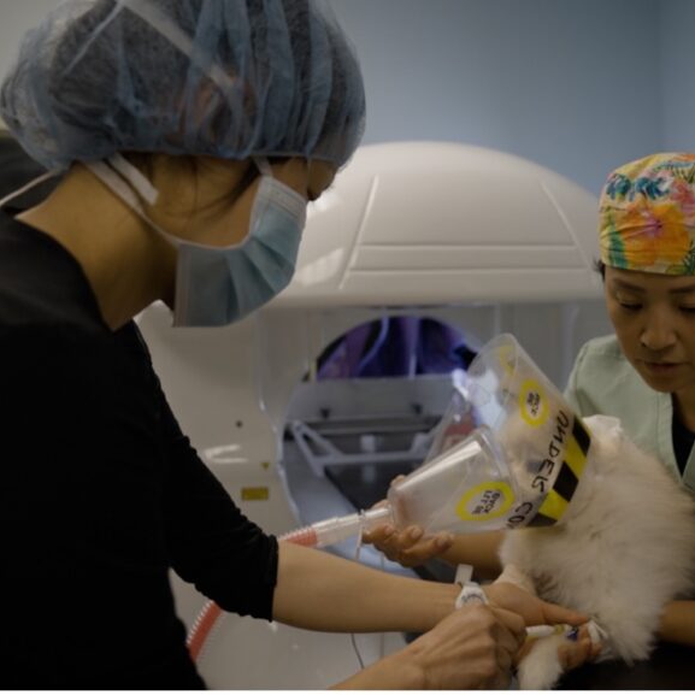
Give your best guess for how wide the light blue surgical mask @ (224, 265) is. Report lengths in metres. A rough figure will do. Return JSON.
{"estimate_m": 0.2}
Depth estimate for the light blue surgical mask @ (224, 265), please. Report lengths in metres. A rough figure will do. Return JSON.
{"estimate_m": 1.1}
